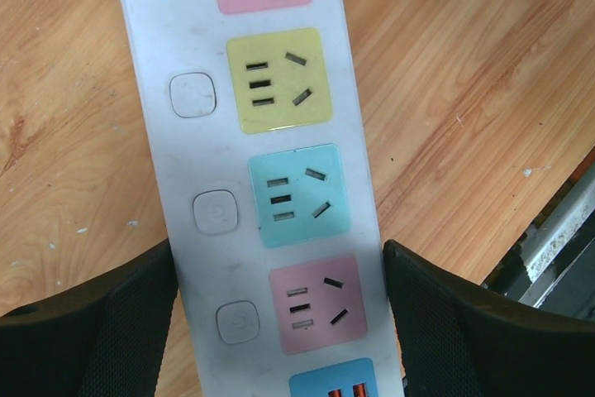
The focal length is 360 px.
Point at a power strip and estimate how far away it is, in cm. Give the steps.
Pixel: (245, 62)
Opposite edges: (165, 213), (370, 180)
Span in pixels = √((370 - 165)² + (213 - 180)²) = 208 px
Real span ≈ 7.3 cm
Depth = focal length × real span / span in pixels = 360 × 7.3 / 208 = 12.6 cm
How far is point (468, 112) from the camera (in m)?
0.17
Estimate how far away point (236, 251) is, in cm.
12.5
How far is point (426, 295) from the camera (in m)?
0.10
